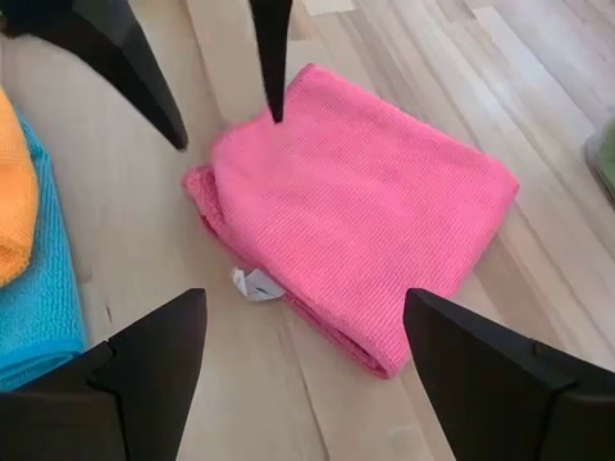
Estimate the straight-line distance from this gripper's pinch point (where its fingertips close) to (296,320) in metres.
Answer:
0.115

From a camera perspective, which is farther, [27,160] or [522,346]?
[27,160]

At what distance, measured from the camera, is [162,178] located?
250mm

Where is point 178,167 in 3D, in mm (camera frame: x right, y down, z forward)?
(-81, -40, 256)

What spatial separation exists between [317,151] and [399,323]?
0.110 metres

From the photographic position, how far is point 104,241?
226 millimetres

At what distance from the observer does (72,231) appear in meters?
0.226

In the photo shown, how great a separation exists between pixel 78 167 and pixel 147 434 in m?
0.225

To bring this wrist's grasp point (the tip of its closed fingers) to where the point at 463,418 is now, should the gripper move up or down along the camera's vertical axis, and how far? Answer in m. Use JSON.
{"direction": "down", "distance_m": 0.018}

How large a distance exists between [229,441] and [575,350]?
0.620 ft

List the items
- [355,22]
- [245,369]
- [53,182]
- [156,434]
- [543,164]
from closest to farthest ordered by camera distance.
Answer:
[156,434] → [245,369] → [53,182] → [543,164] → [355,22]

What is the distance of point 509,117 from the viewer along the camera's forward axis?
0.313 meters

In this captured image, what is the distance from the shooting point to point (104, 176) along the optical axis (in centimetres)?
24.5

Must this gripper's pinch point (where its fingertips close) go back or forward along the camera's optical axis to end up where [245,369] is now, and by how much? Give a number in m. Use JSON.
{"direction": "forward", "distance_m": 0.095}

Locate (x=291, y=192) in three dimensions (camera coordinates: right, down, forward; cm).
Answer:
(-1.0, -2.1, 23.6)

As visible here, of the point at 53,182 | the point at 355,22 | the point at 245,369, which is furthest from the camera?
the point at 355,22

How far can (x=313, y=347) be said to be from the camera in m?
0.215

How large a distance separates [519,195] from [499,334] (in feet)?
0.742

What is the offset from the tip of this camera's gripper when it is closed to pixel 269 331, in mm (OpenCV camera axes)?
(-22, 33, 106)

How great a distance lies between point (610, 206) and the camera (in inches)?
11.19

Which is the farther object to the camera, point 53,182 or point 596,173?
point 596,173

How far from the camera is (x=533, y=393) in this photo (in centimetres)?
6.6

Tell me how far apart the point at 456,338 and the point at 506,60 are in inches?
12.90

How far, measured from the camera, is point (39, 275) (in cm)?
19.7

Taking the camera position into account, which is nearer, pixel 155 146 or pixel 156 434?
pixel 156 434

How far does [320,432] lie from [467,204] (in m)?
0.149

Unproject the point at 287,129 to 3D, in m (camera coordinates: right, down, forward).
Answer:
(-0.013, -0.062, 0.257)
